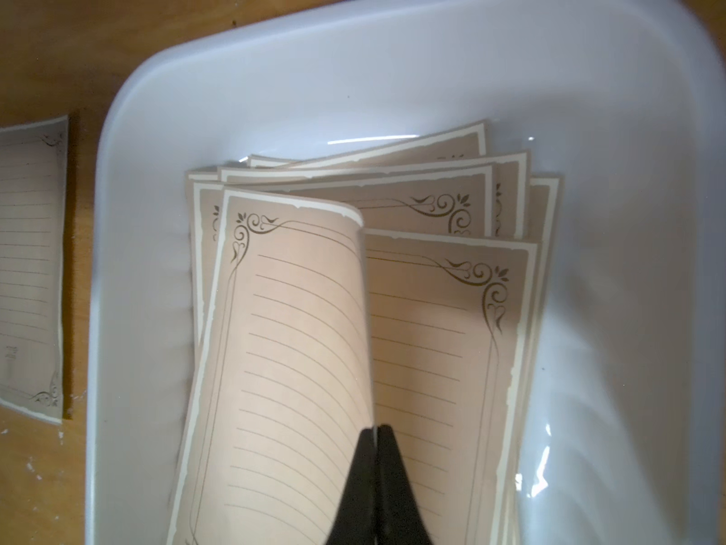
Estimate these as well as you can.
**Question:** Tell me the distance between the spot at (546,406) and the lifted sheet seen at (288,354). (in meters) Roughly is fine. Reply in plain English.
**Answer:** Straight-line distance, the spot at (546,406) to the lifted sheet seen at (288,354): 0.14 meters.

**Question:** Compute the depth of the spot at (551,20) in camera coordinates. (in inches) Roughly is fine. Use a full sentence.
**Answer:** The spot at (551,20) is at a depth of 4 inches.

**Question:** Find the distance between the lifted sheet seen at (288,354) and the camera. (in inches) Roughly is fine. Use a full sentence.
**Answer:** Measured from the camera, the lifted sheet seen at (288,354) is 7 inches away.

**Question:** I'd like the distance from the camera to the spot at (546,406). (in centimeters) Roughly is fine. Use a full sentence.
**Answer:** Seen from the camera, the spot at (546,406) lies at a depth of 15 centimeters.

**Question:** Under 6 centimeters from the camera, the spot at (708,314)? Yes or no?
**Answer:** No.

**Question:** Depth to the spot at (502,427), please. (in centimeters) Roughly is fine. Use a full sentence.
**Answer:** The depth of the spot at (502,427) is 15 centimeters.

